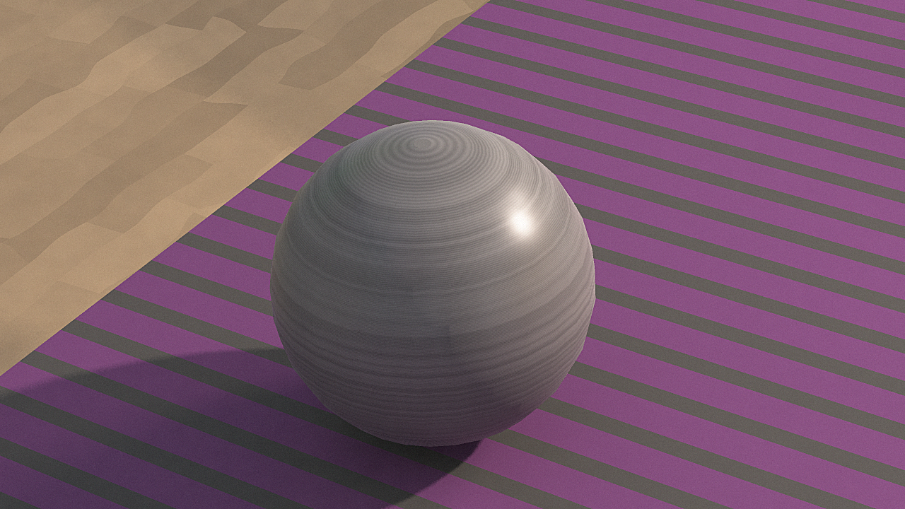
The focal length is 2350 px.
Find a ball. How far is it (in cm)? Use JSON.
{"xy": [433, 283], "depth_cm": 44.9}
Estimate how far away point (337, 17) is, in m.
2.14
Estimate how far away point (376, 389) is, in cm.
45.8
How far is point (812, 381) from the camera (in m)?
0.50
